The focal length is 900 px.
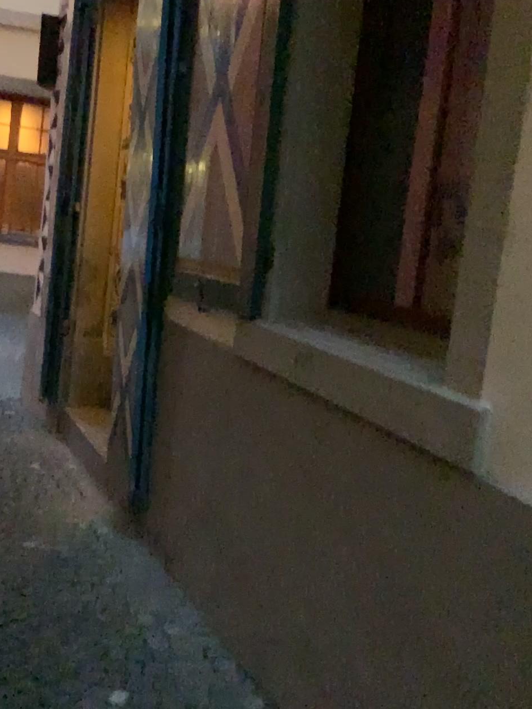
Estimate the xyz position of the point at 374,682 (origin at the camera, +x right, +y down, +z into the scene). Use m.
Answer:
(0.26, 0.78, 2.18)

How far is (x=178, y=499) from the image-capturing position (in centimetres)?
352

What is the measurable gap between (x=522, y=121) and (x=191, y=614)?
2101 millimetres

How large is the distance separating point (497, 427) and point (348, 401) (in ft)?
1.90

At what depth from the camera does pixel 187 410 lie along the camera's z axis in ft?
11.4

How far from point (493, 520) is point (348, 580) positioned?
595mm

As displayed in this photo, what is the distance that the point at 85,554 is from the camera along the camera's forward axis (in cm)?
365

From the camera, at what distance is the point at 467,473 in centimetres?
192

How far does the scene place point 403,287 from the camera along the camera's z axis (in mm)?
2660

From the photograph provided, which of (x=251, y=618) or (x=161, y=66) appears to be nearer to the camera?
(x=251, y=618)

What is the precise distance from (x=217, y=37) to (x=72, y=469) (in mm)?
2597

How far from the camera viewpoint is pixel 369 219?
2982 millimetres

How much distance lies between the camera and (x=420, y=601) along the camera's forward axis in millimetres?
2022

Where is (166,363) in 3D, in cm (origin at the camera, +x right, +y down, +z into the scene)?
(-41, 4, 371)

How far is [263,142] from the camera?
9.52 feet

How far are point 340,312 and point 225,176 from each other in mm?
671

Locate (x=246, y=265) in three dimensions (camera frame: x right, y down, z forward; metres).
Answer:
(-0.06, -0.29, 2.94)

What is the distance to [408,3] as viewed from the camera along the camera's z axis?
2746mm

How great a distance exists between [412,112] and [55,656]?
197cm
